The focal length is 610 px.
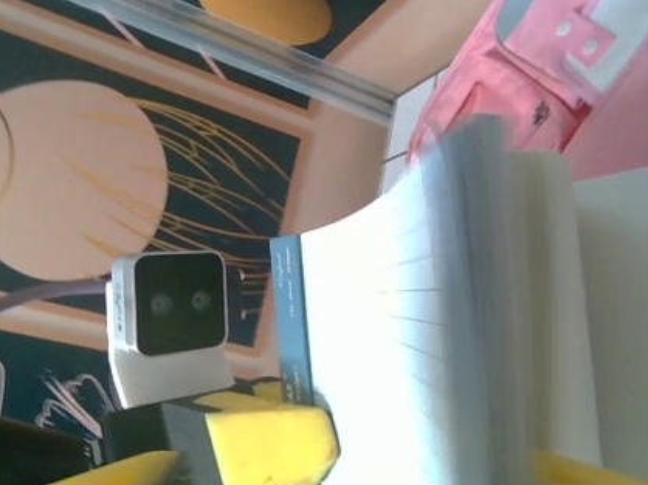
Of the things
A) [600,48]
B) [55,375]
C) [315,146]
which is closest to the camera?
[600,48]

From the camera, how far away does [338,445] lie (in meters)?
0.182

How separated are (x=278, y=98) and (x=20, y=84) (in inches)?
13.20

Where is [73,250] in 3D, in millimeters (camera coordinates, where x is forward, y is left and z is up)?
(747, 307, -10)

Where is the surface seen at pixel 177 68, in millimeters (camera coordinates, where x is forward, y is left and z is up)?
(830, 198, 234)

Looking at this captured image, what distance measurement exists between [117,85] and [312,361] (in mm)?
699

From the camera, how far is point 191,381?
24.9 cm

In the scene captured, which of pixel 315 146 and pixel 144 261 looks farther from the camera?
pixel 315 146

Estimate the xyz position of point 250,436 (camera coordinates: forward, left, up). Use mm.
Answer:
(182, 22, -58)

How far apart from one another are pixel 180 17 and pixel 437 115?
42.8 cm

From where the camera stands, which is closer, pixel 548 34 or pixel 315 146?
pixel 548 34

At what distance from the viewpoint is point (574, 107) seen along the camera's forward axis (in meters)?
0.433

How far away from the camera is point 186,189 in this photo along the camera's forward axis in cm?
81.6

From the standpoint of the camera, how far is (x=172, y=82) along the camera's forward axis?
2.707ft

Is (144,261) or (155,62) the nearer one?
(144,261)

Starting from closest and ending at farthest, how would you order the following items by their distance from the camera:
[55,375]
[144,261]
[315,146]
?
[144,261]
[55,375]
[315,146]

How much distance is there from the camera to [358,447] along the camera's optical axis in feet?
0.564

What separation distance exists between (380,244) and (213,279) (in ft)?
0.391

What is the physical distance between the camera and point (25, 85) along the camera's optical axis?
2.449 feet

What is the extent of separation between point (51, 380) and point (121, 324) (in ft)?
1.798

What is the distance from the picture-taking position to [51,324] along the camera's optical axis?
0.727 m

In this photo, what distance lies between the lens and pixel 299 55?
87.3 centimetres

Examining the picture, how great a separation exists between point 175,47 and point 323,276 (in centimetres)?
73.1
